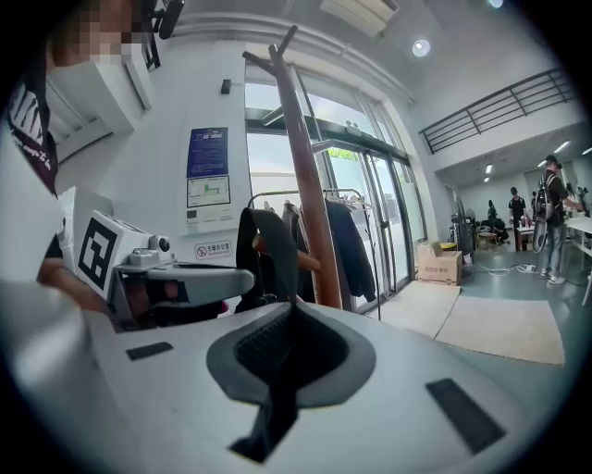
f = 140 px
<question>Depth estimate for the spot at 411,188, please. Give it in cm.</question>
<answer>245.7 cm</answer>
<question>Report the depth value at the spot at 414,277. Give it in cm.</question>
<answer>209.1 cm</answer>
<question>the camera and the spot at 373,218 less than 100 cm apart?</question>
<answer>no</answer>
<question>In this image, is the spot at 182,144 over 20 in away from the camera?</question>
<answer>yes</answer>
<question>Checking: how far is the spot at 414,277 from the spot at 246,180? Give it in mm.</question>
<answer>3072 mm</answer>
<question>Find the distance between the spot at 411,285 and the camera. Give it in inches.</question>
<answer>77.2 in</answer>
